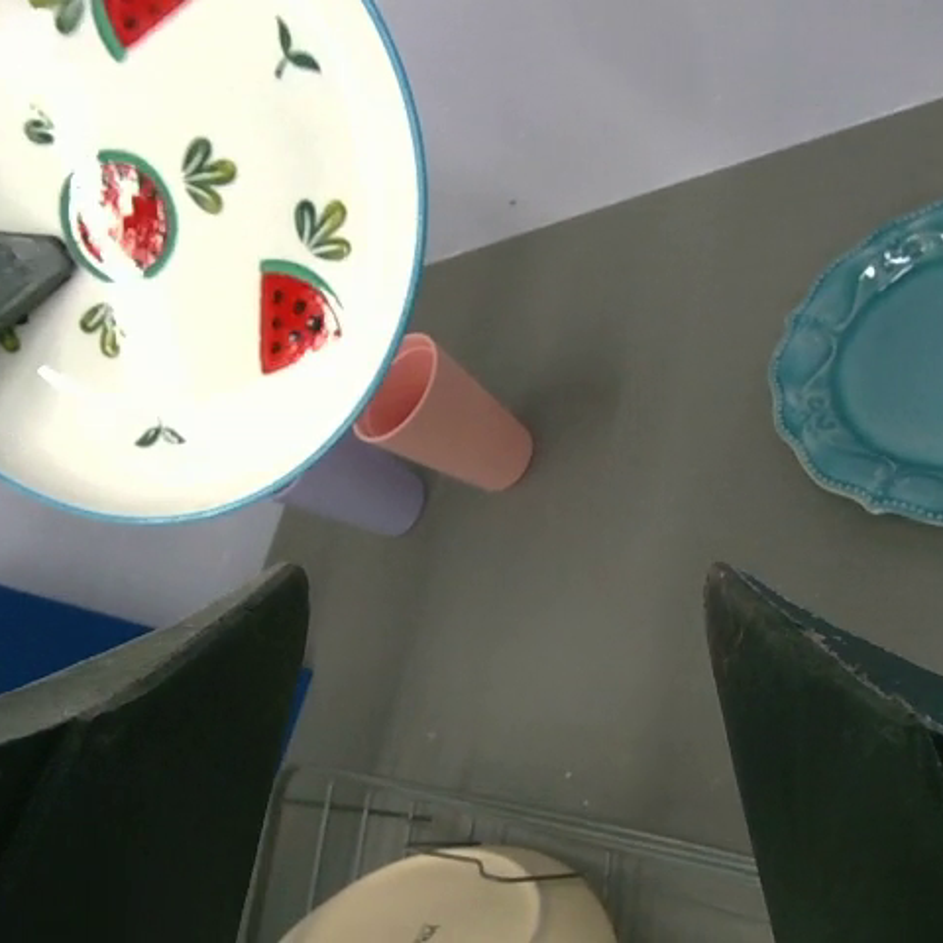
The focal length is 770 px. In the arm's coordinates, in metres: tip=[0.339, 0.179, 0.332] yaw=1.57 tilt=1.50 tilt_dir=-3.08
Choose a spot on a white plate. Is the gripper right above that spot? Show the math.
White plate: at (421, 898)
Going straight down, the gripper lands at: (929, 826)
Gap right in the picture ≈ -0.243 m
Gap up in the picture ≈ -0.020 m
Picture right, in the arm's axes = (cos(yaw), sin(yaw)) = (cos(1.57), sin(1.57)) = (0.001, 1.000)
Picture up, in the arm's axes = (-sin(yaw), cos(yaw)) = (-1.000, 0.001)
Move = gap right × picture right + gap up × picture up = -0.243 × (0.001, 1.000) + (-0.020) × (-1.000, 0.001) = (0.020, -0.243) m
Goal = tip + move = (0.339, 0.179) + (0.020, -0.243) = (0.359, -0.064) m
Distance to move = √(0.020² + (-0.243)²) = 0.244 m
Lined up (within 0.02 m)? 0.244 ≥ 0.02, so no
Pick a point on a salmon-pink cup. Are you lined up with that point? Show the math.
Salmon-pink cup: at (431, 413)
Going straight down, the gripper lands at: (929, 826)
Gap right in the picture ≈ -0.218 m
Gap up in the picture ≈ 0.271 m
Picture right, in the arm's axes = (cos(yaw), sin(yaw)) = (cos(1.57), sin(1.57)) = (0.001, 1.000)
Picture up, in the arm's axes = (-sin(yaw), cos(yaw)) = (-1.000, 0.001)
Move = gap right × picture right + gap up × picture up = -0.218 × (0.001, 1.000) + 0.271 × (-1.000, 0.001) = (-0.271, -0.218) m
Goal = tip + move = (0.339, 0.179) + (-0.271, -0.218) = (0.068, -0.039) m
Distance to move = √((-0.271)² + (-0.218)²) = 0.348 m
Lined up (within 0.02 m)? 0.348 ≥ 0.02, so no
